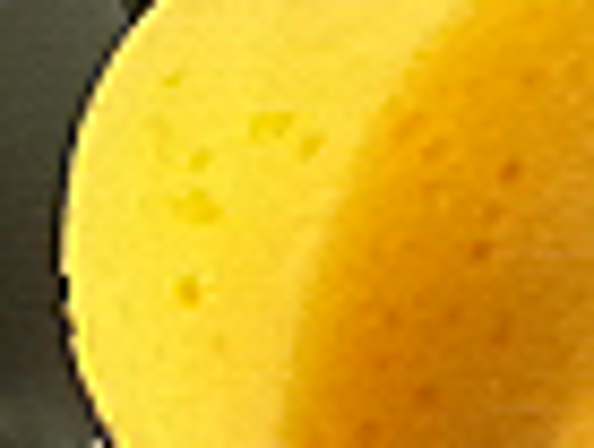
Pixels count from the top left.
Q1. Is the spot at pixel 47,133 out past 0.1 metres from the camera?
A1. Yes.

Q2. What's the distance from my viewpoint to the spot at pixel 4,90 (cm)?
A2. About 23.9 centimetres.

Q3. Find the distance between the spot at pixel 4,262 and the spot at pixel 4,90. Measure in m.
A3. About 0.058 metres.

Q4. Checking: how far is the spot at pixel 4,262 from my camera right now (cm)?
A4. About 24.8 centimetres.

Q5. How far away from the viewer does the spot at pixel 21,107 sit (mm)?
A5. About 239 millimetres.

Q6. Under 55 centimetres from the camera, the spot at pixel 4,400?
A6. Yes.

